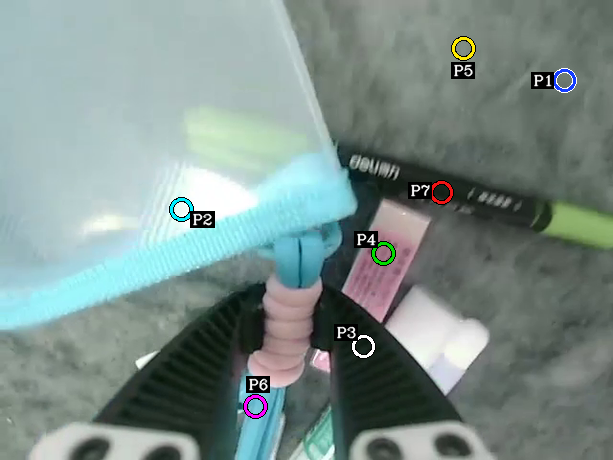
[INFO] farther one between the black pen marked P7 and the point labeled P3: The black pen marked P7.
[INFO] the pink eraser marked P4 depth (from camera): 15.1 cm.
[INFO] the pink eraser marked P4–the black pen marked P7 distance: 2.8 cm.
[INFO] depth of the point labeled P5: 14.1 cm.
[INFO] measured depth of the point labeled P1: 14.1 cm.
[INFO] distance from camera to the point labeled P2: 15.6 cm.
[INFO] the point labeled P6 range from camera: 14.4 cm.
